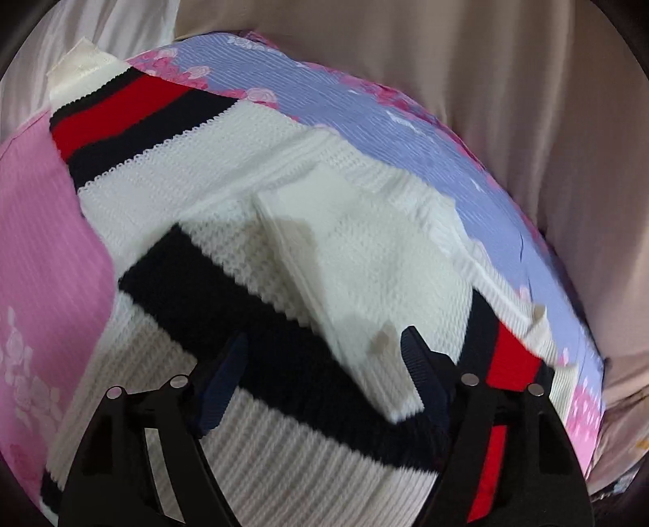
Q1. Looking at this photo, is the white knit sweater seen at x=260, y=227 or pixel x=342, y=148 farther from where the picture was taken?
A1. I'd go with pixel x=342, y=148.

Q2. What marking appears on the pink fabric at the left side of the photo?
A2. A pale floral print

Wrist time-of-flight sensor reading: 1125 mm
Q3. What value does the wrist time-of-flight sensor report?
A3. The wrist time-of-flight sensor reports 1125 mm.

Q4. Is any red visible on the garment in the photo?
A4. Yes, there are red bands on the garment.

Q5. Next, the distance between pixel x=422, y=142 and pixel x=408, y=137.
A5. It's about 1.1 inches.

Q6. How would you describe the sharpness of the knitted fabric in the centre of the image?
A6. The knitted fabric is reasonably sharp, with its ribbed texture clearly visible.

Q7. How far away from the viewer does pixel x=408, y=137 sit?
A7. Depth: 11.6 inches.

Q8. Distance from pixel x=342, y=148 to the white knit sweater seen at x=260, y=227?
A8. I get 4.6 inches.

